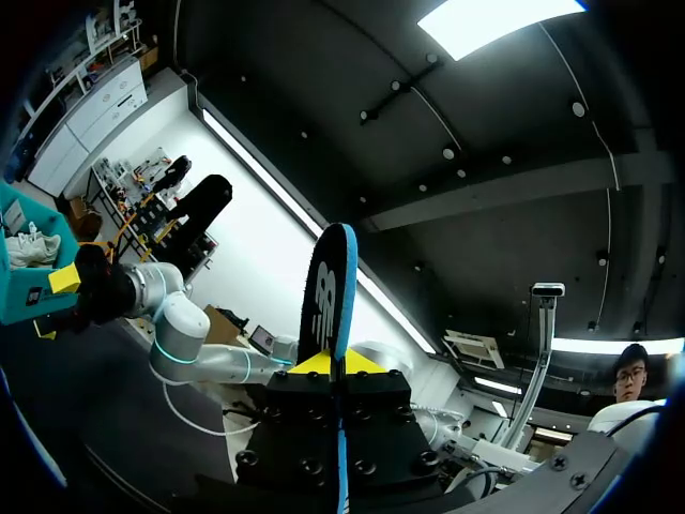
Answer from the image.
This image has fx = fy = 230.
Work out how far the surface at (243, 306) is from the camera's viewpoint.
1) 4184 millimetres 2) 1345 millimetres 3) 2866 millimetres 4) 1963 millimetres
3)

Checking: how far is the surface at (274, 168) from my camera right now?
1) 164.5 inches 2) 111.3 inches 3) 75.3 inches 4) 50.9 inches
2)

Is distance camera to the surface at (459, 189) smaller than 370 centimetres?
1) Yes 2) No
1)

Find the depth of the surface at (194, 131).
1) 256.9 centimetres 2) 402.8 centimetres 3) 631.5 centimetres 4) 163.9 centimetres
1)

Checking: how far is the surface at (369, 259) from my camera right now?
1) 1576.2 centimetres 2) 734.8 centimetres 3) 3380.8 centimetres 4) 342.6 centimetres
4)

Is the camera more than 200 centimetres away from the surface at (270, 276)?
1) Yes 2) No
1)

